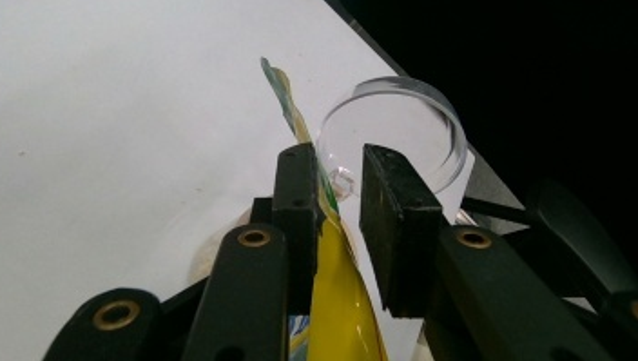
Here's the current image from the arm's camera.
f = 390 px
From this vantage point, how far off is the point at [37, 140]? Tell me briefly. About 24.8 centimetres from the camera.
How far does the point at [69, 149] lie from the point of view of this shot? Answer in a sentence. It's about 25.8 centimetres away.
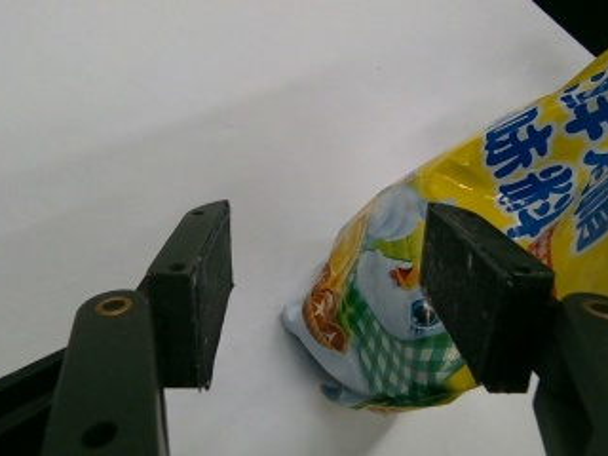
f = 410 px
From this vantage point, how far off is the pouch seen at [574, 173]? Tell me briefly. About 12.3 centimetres from the camera.
How far does the point at [166, 265] lie from the point of view of this shot? Answer in a sentence. It's about 7.5 centimetres away.
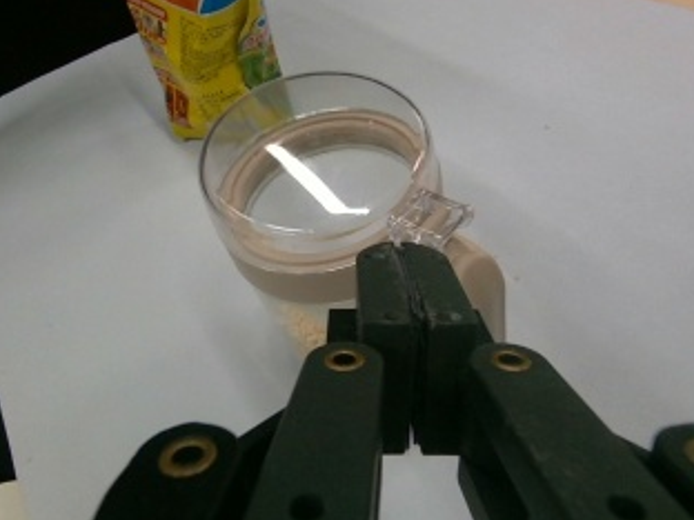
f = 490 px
From this vantage point, how far off is the yellow printed plastic pouch seen at [205, 52]? Tell me briefly. About 28.4 centimetres from the camera.
How far does the point at [285, 154] lie from the point of view of this shot? Answer in a sentence. It's about 18.6 centimetres away.
